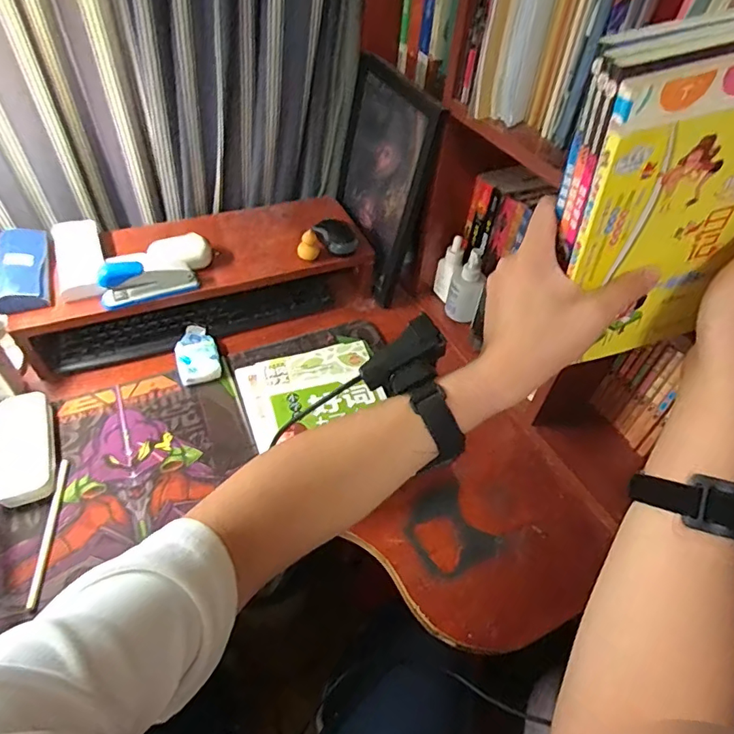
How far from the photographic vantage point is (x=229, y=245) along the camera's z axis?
806 millimetres

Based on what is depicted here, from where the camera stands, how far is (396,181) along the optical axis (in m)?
0.763

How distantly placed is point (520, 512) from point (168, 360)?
538 mm

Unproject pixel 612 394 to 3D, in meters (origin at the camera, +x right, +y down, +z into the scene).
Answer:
(0.333, 0.037, 0.673)

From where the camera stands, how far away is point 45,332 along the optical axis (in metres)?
0.677

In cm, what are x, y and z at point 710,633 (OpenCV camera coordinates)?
(20.9, 16.2, 30.2)

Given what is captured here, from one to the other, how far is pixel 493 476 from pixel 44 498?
0.552 metres

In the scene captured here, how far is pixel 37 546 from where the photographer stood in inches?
22.07

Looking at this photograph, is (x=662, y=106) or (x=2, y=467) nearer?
(x=662, y=106)

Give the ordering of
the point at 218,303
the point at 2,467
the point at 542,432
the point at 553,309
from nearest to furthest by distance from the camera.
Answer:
the point at 553,309
the point at 2,467
the point at 542,432
the point at 218,303

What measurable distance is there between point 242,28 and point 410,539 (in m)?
0.704

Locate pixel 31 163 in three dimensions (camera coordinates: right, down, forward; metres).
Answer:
(-0.525, -0.318, 0.775)

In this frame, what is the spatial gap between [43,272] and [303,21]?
1.661 ft

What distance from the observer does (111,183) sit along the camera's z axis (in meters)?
0.822

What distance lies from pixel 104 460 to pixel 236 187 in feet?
1.611

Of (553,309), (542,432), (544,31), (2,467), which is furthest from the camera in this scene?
(542,432)

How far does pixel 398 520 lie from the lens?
61.1 cm

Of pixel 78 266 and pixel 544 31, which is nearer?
pixel 544 31

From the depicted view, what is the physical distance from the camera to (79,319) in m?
0.698

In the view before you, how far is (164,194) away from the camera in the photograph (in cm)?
83.6

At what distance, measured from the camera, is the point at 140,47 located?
0.664 metres

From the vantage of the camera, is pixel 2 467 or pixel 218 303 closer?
pixel 2 467

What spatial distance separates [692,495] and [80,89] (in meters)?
0.877
